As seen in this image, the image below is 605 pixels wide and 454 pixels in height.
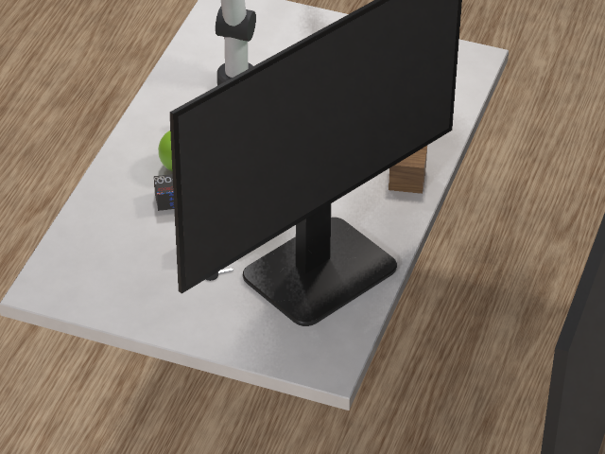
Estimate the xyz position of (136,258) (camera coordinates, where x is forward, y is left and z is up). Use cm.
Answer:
(338.8, 27.7, -5.3)

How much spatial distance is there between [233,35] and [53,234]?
1.619ft

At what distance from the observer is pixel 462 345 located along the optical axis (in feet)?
13.439

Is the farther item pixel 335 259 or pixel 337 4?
pixel 337 4

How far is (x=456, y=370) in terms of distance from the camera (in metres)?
4.047

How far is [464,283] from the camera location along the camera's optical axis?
4226 millimetres

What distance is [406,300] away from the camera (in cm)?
418.8

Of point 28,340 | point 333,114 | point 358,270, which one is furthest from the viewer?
point 28,340

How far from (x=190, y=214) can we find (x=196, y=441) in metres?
0.982

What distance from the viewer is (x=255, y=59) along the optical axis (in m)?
3.775

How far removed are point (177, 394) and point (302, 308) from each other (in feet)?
2.529

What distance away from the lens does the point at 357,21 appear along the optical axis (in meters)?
3.056

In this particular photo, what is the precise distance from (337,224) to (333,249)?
61 millimetres

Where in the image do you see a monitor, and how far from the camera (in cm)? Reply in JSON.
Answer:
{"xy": [310, 152], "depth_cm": 315.5}

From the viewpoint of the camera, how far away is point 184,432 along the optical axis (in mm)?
3924

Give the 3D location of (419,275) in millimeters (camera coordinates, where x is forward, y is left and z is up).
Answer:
(4241, -244, -102)

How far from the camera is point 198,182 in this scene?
9.838ft

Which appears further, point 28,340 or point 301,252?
point 28,340
